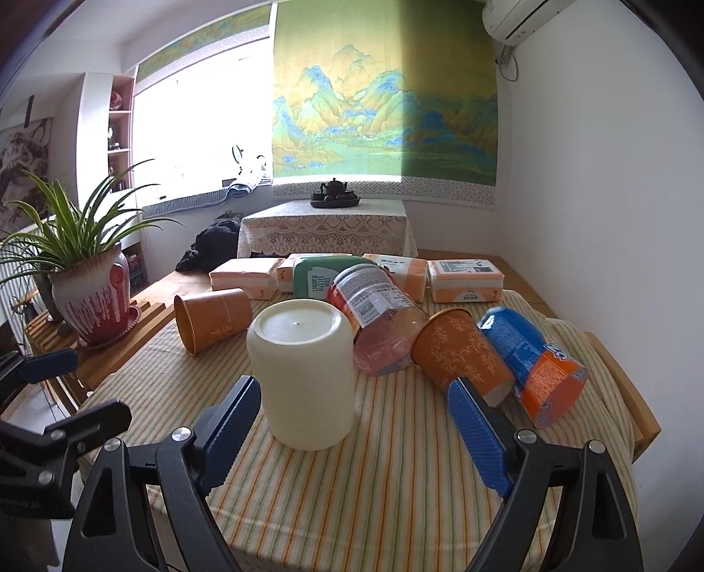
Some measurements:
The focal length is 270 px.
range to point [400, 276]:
39 centimetres
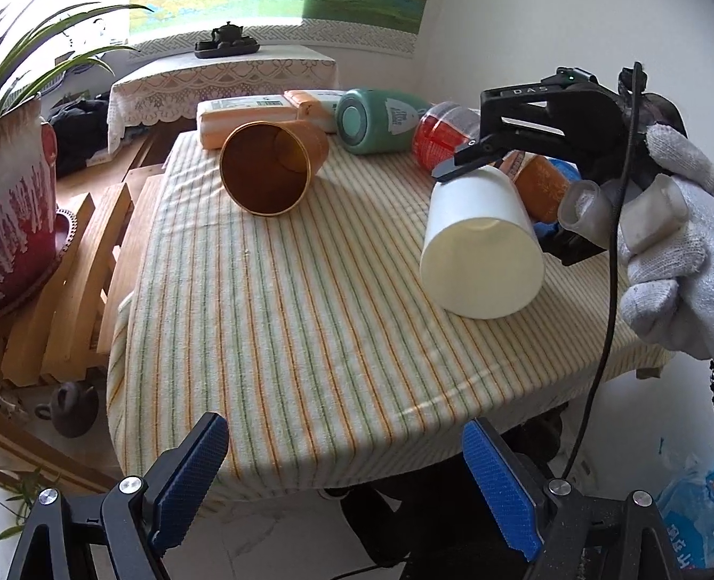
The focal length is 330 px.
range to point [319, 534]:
65 centimetres
